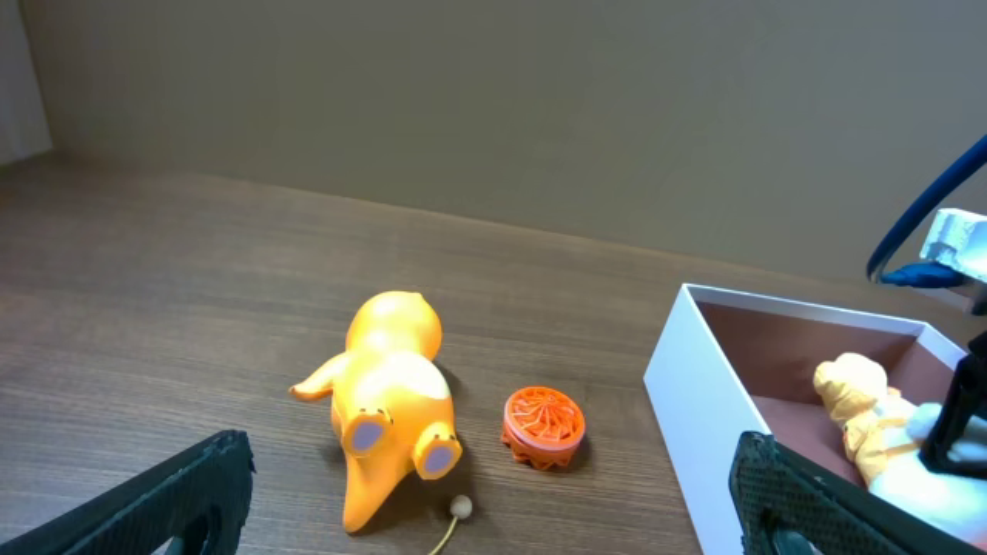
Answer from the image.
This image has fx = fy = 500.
Q1. Say the gripper slides left. Does it end up farther from the small orange ridged disc? True or false?
A1. true

Q2. The small orange ridged disc is the target. Which way does the toy have to move in the image to reach it, right or left?
A2. right

